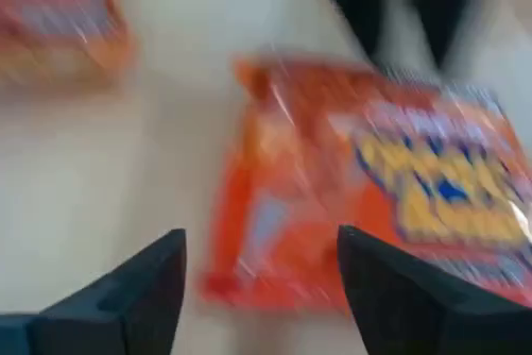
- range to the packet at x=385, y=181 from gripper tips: 5.6 centimeters.
